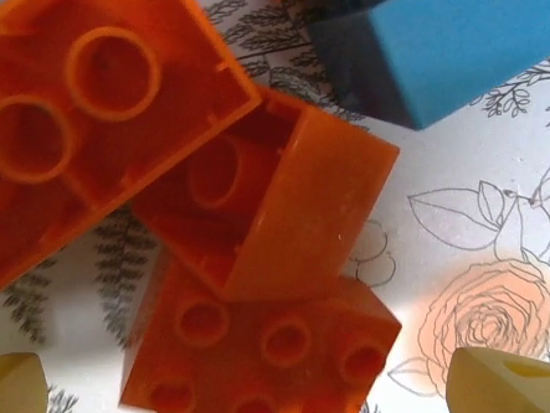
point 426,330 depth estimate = 12.3 centimetres
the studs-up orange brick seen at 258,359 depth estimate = 9.0 centimetres
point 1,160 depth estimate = 6.8 centimetres
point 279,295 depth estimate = 8.3 centimetres
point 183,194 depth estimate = 8.6 centimetres
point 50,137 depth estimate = 7.3 centimetres
